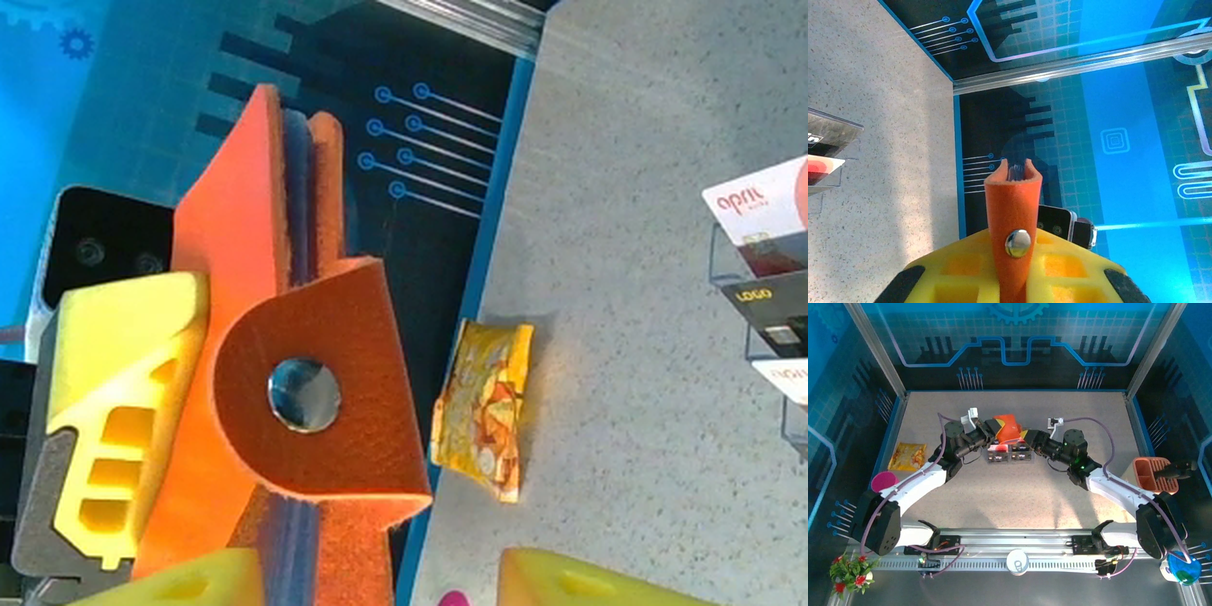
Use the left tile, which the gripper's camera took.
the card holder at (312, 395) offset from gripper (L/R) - 0.9 cm to the left.
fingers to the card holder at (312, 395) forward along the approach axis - 1.8 cm.
